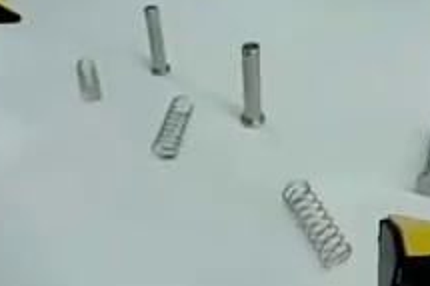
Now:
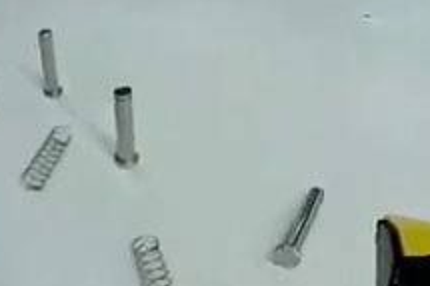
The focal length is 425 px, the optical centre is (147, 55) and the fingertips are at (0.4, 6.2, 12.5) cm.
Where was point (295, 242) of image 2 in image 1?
out of view
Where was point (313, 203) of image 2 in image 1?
out of view
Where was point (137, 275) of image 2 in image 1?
[294, 220]
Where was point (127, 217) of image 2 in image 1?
[266, 170]
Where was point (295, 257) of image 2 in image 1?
out of view
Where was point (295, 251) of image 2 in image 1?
out of view
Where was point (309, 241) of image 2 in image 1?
out of view
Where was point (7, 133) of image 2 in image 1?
[123, 111]
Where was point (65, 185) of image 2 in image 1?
[196, 150]
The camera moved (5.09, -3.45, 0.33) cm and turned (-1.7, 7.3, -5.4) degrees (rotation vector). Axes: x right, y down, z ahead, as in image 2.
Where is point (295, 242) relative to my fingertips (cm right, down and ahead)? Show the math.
In image 1: out of view, so can't triangulate
Estimated depth ≈ 22.6 cm
Right of the camera ≈ 8.8 cm
Down from the camera ≈ 11.2 cm
From the fingertips = (right, down, depth) - fingertips = (8.8, 11.2, 22.6) - (0.4, 6.2, 12.5) = (8.4, 5.0, 10.1) cm
Between the fingers? no
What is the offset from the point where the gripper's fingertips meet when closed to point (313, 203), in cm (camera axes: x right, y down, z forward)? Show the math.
In image 1: out of view, so can't triangulate
Estimated depth ≈ 25.6 cm
Right of the camera ≈ 11.0 cm
Down from the camera ≈ 9.8 cm
From the fingertips = (right, down, depth) - fingertips = (11.0, 9.8, 25.6) - (0.4, 6.2, 12.5) = (10.6, 3.6, 13.1) cm
Between the fingers? no
